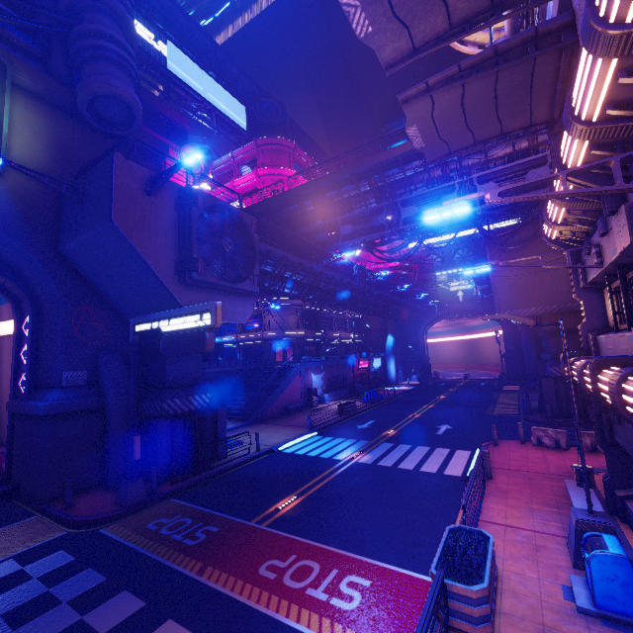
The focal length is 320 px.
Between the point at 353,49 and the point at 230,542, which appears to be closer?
the point at 230,542

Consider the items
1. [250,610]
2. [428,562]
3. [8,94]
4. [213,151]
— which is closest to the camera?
[250,610]

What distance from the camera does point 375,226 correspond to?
80.5 ft

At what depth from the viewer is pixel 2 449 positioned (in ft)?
56.0

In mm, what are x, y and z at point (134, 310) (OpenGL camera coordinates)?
(-8896, 313, -15430)

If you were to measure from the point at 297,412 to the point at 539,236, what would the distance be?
2400cm

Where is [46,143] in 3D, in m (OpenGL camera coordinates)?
(-12.31, 7.88, -14.45)

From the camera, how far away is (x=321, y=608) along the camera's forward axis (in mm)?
6867

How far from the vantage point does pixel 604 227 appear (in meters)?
7.33

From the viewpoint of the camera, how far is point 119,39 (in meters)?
15.0

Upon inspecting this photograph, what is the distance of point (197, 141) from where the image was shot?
51625mm

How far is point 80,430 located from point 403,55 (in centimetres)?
1811

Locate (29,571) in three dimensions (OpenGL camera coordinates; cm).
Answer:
(-793, -703, -873)

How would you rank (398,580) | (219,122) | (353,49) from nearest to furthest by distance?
(398,580)
(219,122)
(353,49)

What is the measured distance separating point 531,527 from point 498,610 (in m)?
3.80

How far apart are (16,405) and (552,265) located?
70.5ft

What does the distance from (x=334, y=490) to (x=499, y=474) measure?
685cm

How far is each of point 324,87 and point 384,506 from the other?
265 ft

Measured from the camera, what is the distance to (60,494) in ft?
43.0

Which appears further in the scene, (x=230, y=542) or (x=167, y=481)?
(x=167, y=481)

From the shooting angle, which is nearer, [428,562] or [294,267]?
[428,562]

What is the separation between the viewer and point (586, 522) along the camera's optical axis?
7.47 m

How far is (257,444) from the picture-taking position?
18.2 metres
